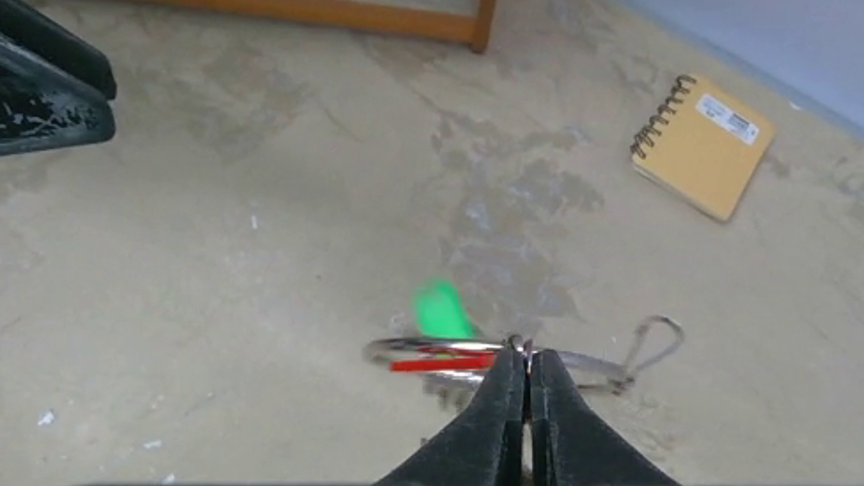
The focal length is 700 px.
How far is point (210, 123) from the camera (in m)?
0.449
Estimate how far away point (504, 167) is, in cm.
48.2
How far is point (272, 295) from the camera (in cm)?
41.0
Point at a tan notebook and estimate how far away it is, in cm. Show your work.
Position in the image: (705, 139)
Endpoints: (655, 114), (752, 174)
Size in pixels = √((752 − 655)² + (174 − 114)²) = 114 px
Real size ≈ 8.4 cm
Depth = focal length × real size ÷ size in pixels = 700 × 8.4 ÷ 114 = 51.6 cm
